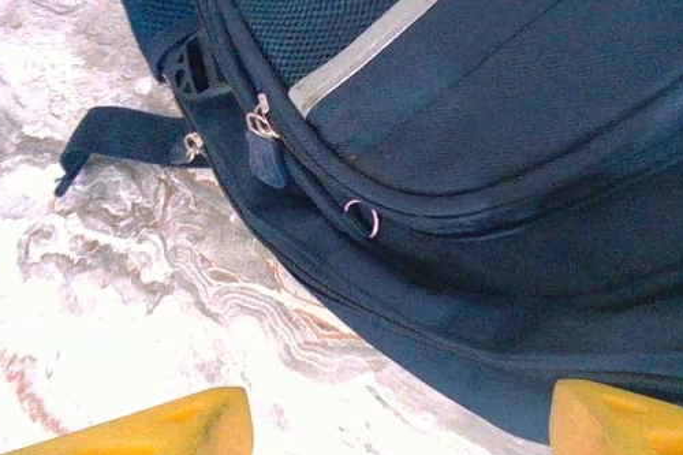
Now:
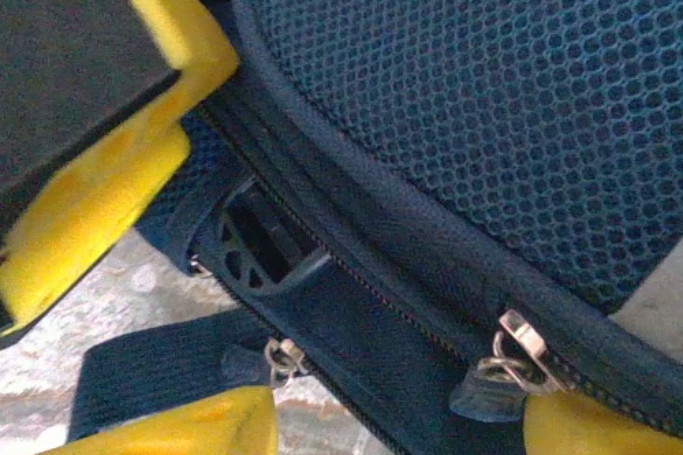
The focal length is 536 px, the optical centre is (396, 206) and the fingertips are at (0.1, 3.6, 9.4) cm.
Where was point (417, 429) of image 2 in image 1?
[243, 191]
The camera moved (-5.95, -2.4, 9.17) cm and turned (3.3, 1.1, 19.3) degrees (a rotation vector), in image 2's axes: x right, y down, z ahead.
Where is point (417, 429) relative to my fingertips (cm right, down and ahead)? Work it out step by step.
Same point in image 1: (243, 191)
Lens distortion: small
Corrected for the turn = (243, 191) rotated by (-3.3, -1.1, -19.3) degrees = (240, 275)
Disparity in x = 240 - 417 = -177 px
Pixels from centre = 240 - 396 = -156 px
Depth = (focal length * move right - pixels from centre * move ahead) / disparity = (536 * (-5.95) - (-156) * 9.17) / (-177) = (-3189.2 - (-1430.52)) / (-177) = -1758.68 / (-177) = 9.9 cm
Right of the camera = (x - centre x) * depth / focal length = (417 - 396) * 9.9 / 536 = 0.4 cm
Down from the camera = (y - centre y) * depth / focal length = (429 - 206) * 9.9 / 536 = 4.1 cm
Offset = (right, down, depth) - fingertips = (0.4, 4.1, 9.9) - (0.1, 3.6, 9.4) = (0.3, 0.5, 0.5) cm
Would closing now pinch that exact spot? yes
